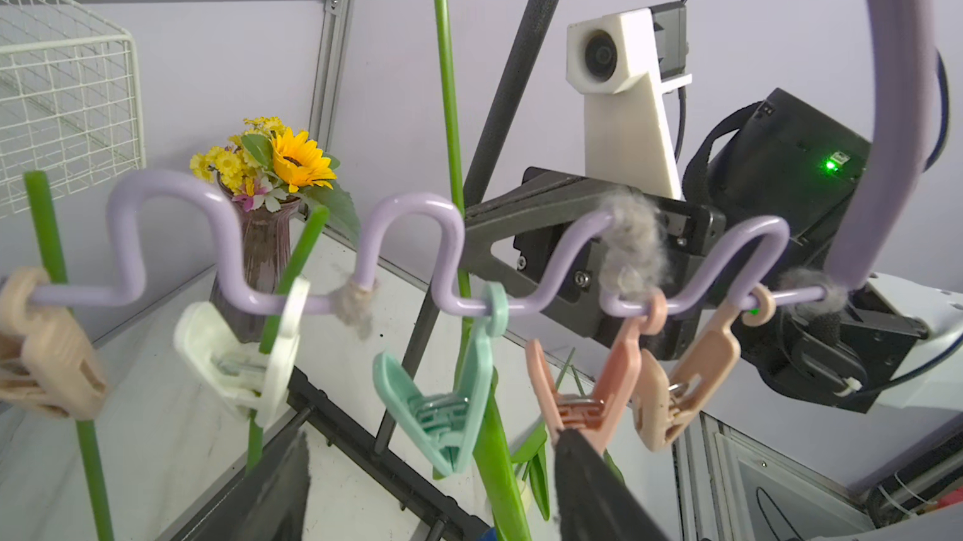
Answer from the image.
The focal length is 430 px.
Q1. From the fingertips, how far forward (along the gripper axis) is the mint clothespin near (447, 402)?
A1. 1.2 inches.

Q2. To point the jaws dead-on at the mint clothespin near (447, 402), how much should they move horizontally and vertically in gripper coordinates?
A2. 0.1 inches right and 0.8 inches down.

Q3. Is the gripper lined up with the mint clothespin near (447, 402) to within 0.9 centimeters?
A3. No.

